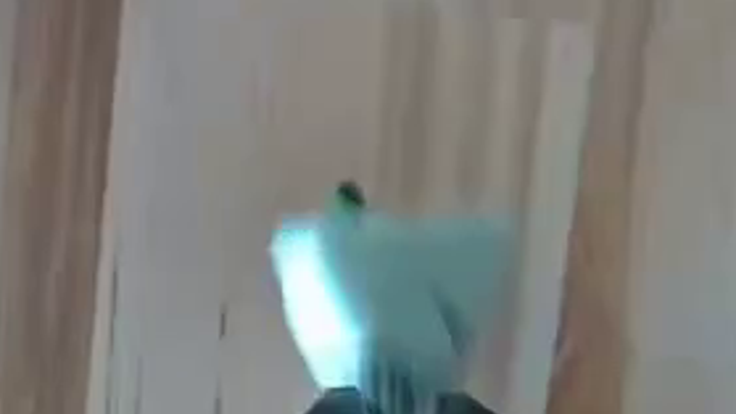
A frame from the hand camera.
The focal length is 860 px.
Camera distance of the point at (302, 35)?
Roughly 15.8 cm from the viewpoint.
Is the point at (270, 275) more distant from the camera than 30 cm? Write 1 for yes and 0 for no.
0
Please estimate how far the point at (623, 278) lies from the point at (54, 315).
Somewhere around 10.8 cm.
